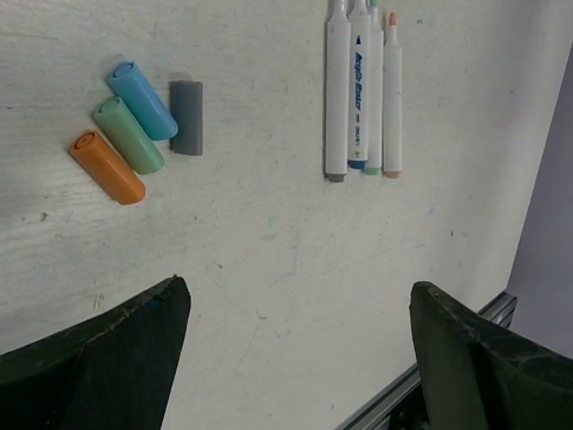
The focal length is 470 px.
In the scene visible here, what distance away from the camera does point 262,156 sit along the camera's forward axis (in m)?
0.25

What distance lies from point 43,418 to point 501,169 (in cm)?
55.9

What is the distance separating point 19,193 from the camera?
168 mm

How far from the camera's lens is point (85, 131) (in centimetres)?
17.9

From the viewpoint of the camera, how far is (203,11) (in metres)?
0.20

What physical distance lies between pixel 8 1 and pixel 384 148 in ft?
0.77

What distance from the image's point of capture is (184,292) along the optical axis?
0.494 ft

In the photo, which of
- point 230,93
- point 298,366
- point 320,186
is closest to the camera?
point 230,93

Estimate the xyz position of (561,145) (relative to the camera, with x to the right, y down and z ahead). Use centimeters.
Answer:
(40.9, -10.3, 66.8)

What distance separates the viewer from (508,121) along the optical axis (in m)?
0.51

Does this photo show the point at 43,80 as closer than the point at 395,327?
Yes

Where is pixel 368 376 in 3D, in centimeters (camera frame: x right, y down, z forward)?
(7.7, 15.3, 42.9)

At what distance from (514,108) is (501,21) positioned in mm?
122

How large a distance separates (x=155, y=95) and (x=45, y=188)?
5.3cm

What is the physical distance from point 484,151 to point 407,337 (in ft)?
0.70

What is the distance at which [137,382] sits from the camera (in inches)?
4.36

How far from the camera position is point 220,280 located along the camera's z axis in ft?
0.83

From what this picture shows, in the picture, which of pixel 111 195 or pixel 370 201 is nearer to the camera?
pixel 111 195

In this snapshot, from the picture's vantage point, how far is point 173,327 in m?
0.14

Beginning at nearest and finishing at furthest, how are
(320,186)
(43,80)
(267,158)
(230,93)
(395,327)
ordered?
(43,80)
(230,93)
(267,158)
(320,186)
(395,327)

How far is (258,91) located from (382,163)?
0.14 m

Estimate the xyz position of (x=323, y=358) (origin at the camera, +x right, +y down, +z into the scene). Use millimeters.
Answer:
(29, 113, 357)

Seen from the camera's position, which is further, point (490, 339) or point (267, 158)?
point (267, 158)
